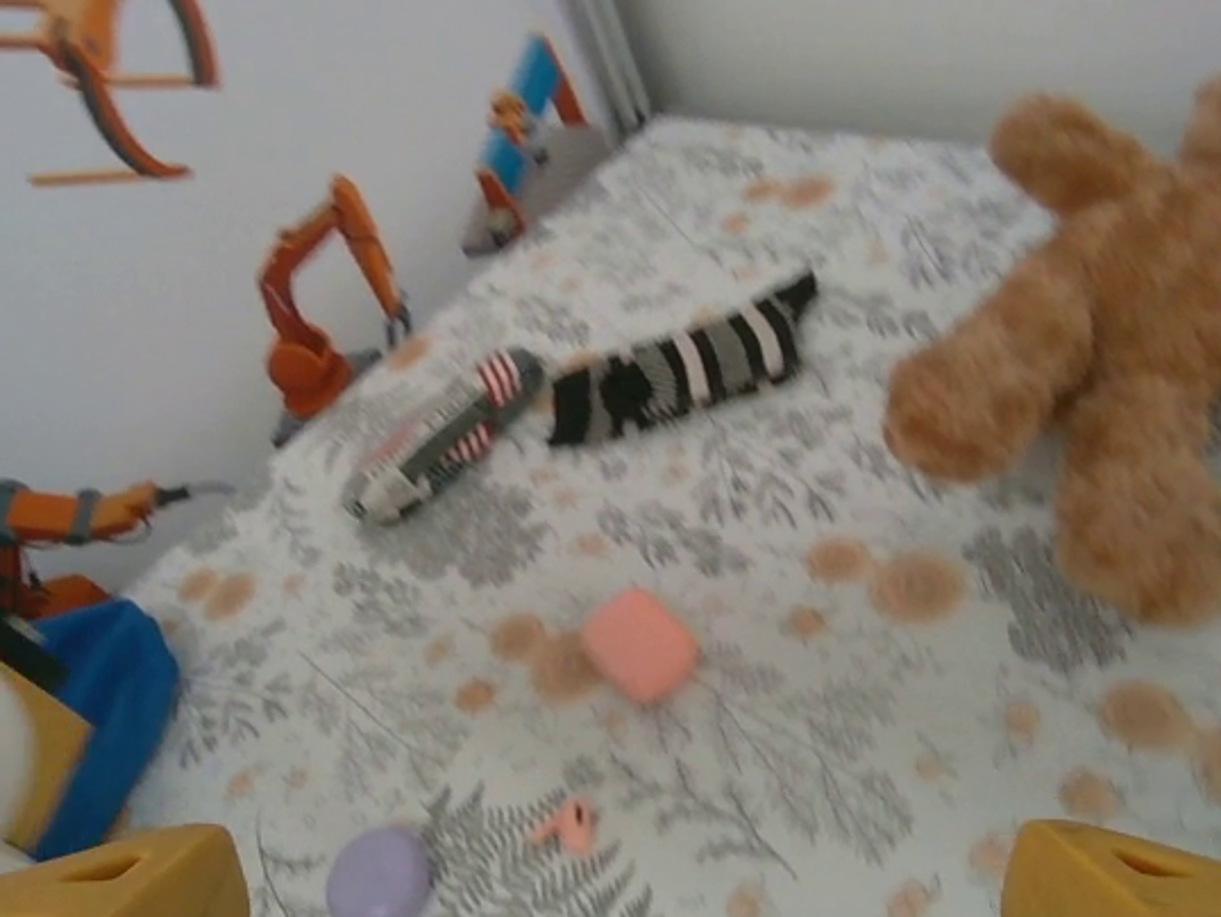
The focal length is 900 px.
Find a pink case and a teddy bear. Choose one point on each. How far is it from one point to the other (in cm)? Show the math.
Pink case: pixel (641, 645), depth ≈ 42.6 cm
Teddy bear: pixel (1185, 282), depth ≈ 37.3 cm
Offset in the image plane ≈ 27.8 cm
Depth offset = 42.6 − 37.3 = 5.3 cm
Total distance = √(offset in the image plane² + depth offset²) = √(27.8² + 5.3²) = 28.3 cm
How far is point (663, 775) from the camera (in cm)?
40.2
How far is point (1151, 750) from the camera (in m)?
0.332
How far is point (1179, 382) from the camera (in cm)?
36.4
